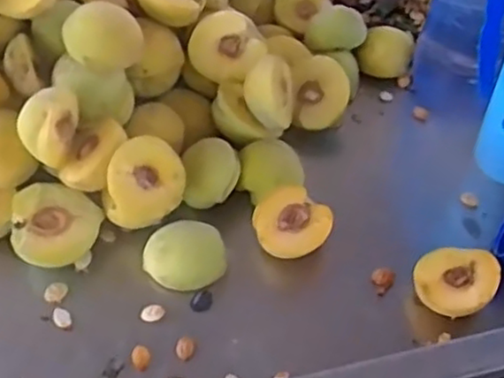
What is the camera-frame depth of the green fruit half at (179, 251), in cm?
50.8
